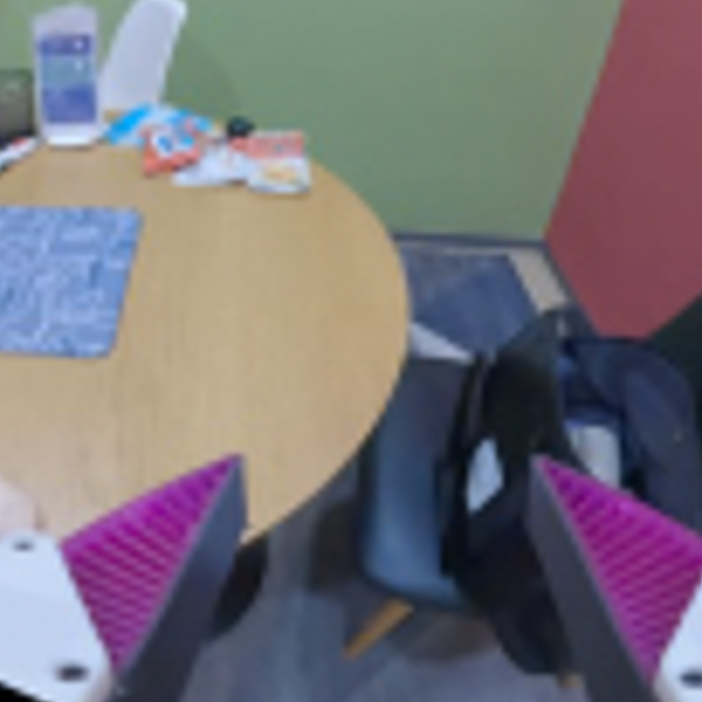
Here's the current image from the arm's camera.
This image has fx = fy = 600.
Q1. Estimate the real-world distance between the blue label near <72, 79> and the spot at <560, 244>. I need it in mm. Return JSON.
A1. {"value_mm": 1642}

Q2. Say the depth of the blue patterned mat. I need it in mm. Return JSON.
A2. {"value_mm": 574}

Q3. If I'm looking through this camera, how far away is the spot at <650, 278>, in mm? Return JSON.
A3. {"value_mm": 1471}

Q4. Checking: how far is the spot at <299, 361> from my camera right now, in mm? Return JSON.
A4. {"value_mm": 580}

